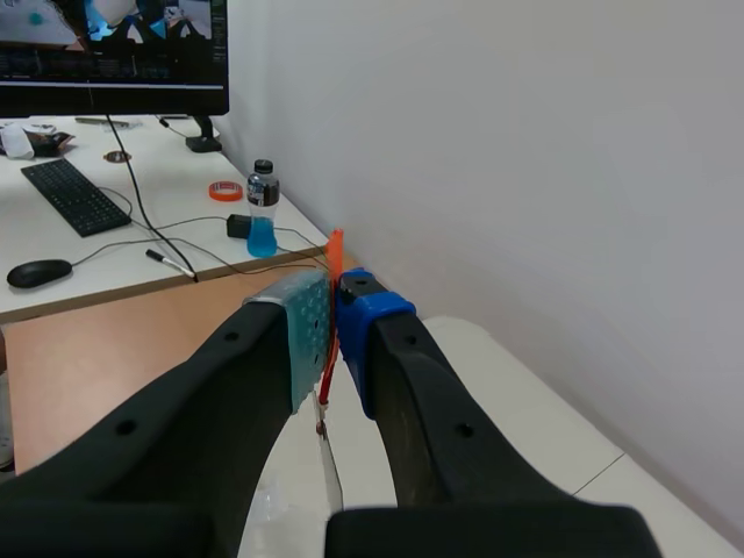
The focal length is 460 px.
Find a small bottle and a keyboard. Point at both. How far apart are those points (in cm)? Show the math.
Small bottle: at (262, 183), depth ~ 95.2 cm
Keyboard: at (91, 214), depth ~ 105.4 cm
Gap in the image plane ~ 43.2 cm
Depth gap = 105.4 - 95.2 = 10.2 cm
Distance = sqrt(gap in the image plane**2 + depth gap**2) = sqrt(43.2**2 + 10.2**2) = 44.4 cm
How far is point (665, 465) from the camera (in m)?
0.616
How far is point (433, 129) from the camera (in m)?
0.806
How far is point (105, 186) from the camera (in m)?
1.191
